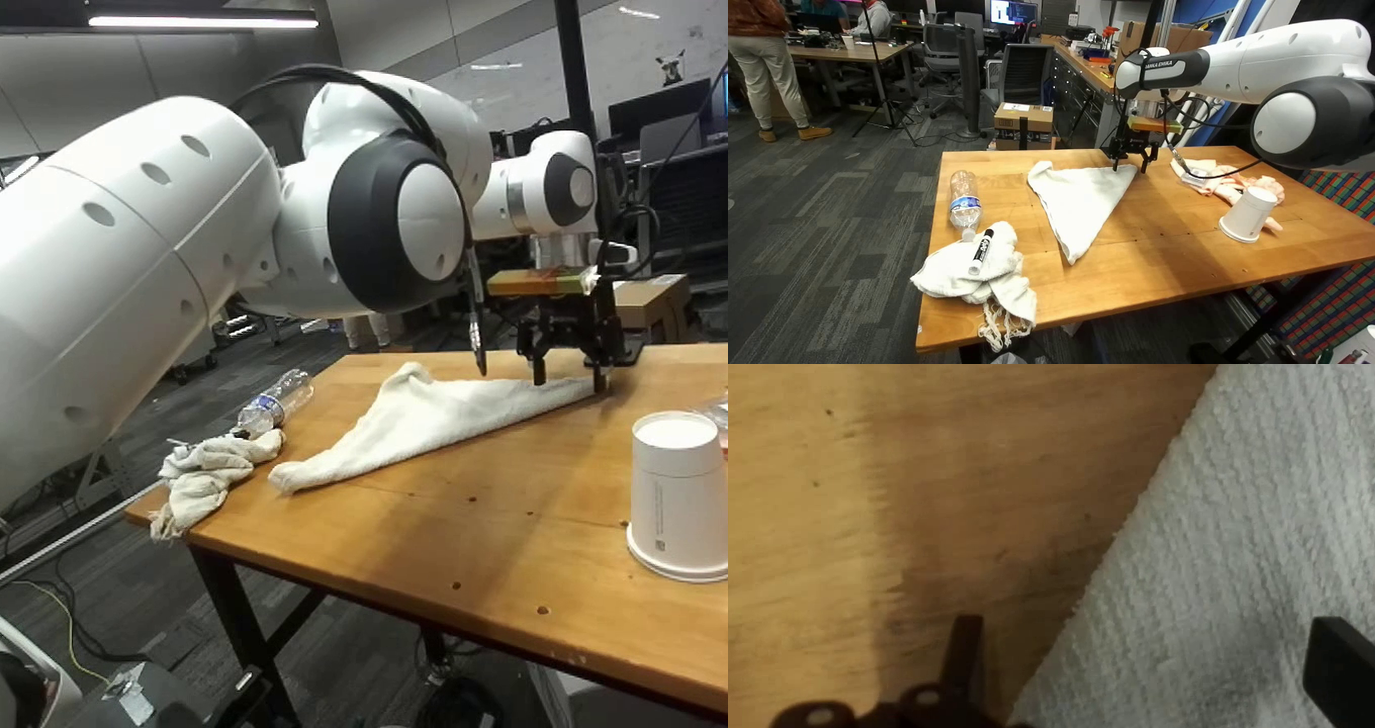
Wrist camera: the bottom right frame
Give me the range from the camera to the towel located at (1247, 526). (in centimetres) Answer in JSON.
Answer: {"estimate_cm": 16.2}
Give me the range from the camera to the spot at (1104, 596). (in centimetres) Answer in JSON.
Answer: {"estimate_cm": 16.0}
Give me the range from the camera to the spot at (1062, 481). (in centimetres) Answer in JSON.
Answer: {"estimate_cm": 16.8}
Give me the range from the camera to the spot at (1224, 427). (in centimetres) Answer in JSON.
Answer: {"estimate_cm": 15.6}
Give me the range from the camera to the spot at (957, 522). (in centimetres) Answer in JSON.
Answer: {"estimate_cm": 16.7}
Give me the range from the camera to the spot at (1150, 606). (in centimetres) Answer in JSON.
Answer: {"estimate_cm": 16.0}
